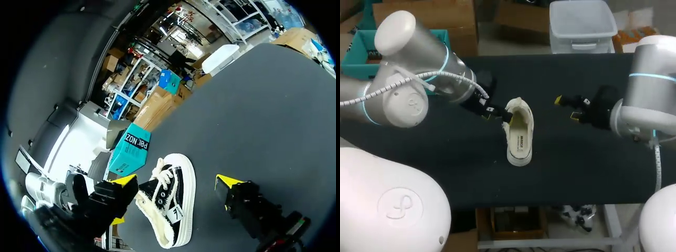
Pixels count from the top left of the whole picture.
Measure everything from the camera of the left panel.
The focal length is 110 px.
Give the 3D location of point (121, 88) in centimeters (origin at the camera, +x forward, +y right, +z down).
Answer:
(267.2, -151.1, -126.6)

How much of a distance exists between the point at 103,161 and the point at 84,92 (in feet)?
8.440

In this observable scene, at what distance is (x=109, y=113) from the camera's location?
3.401 m

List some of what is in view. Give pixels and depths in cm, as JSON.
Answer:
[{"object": "sneaker", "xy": [168, 202], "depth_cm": 19.5}]

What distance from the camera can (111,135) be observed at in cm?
268.6

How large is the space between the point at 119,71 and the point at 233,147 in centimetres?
330.8

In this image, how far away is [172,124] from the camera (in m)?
0.521

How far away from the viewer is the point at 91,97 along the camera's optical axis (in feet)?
10.662

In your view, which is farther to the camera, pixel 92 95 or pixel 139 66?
pixel 92 95

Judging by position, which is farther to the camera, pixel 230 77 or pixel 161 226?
pixel 230 77

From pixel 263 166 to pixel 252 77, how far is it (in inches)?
10.74

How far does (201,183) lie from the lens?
239 mm

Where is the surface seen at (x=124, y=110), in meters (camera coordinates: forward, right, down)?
(3.291, -1.667, -0.764)

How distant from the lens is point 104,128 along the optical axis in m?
3.363

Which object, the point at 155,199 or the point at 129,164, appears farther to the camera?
the point at 129,164

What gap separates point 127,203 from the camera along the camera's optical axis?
7.5cm

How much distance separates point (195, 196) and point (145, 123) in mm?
922

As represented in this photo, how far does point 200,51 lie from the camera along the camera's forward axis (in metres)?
3.089
